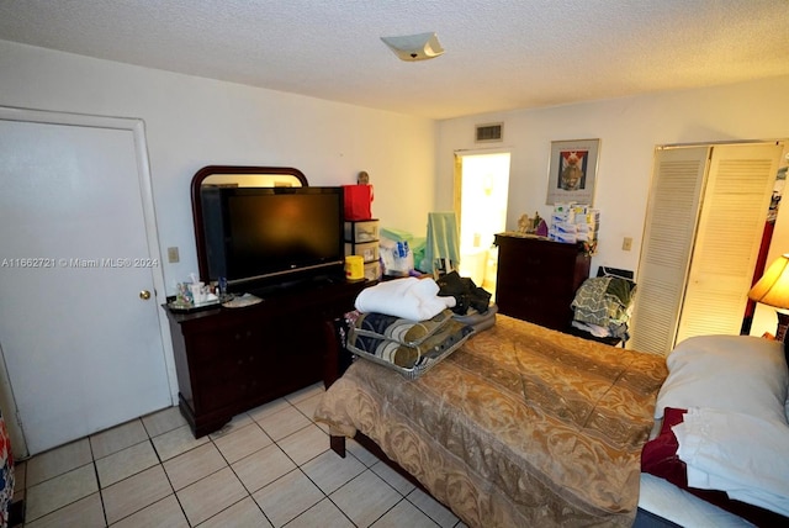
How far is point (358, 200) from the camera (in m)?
3.12
